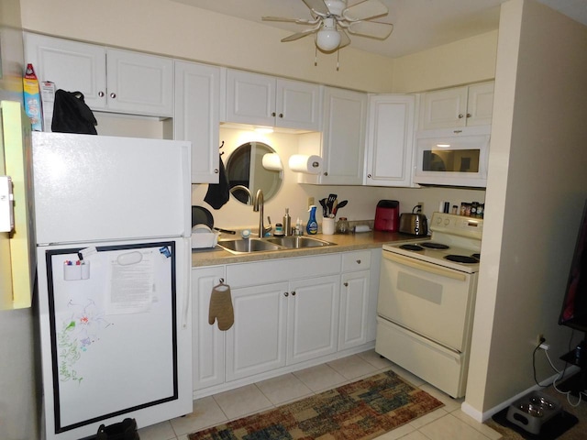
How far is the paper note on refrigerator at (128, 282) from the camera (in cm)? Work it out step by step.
Endpoints: (131, 251), (131, 313)
Physical size ~ 32.5 cm
Size in pixels = 313 - 251 = 62 px
Focal length ~ 380 px
Distance = focal length * physical size / size in pixels = 380 * 32.5 / 62 = 199.2 cm
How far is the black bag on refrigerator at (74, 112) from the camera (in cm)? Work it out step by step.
Endpoints: (51, 122), (97, 122)
Physical size ~ 24.4 cm
Size in pixels = 97 - 51 = 46 px
Distance = focal length * physical size / size in pixels = 380 * 24.4 / 46 = 201.6 cm
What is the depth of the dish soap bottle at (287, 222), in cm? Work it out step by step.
Endpoints: (286, 208), (288, 236)
Physical size ~ 23.8 cm
Size in pixels = sqrt((288 - 286)**2 + (236 - 208)**2) = 28 px
Distance = focal length * physical size / size in pixels = 380 * 23.8 / 28 = 323.0 cm
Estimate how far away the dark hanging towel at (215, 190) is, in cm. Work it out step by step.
Endpoints: (221, 155), (206, 202)
Physical size ~ 38.0 cm
Size in pixels = sqrt((221 - 206)**2 + (202 - 155)**2) = 49 px
Distance = focal length * physical size / size in pixels = 380 * 38.0 / 49 = 294.7 cm
